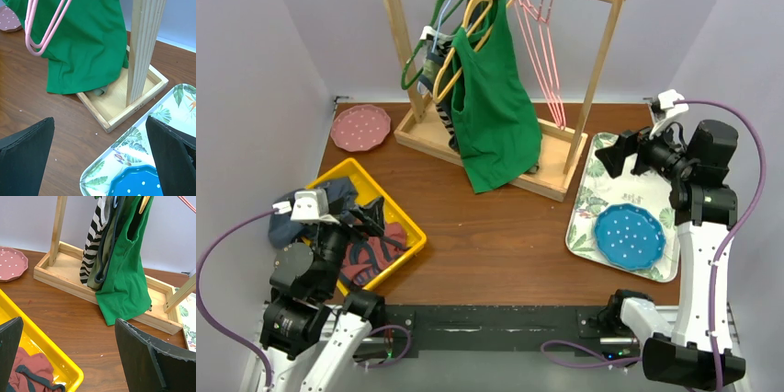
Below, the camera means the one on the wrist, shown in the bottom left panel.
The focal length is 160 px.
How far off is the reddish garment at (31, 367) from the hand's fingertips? Around 27.3 cm, I'd say.
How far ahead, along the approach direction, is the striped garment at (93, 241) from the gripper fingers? 34.4 cm from the fingertips.
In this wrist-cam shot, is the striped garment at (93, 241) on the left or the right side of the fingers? Right, as far as I can tell.
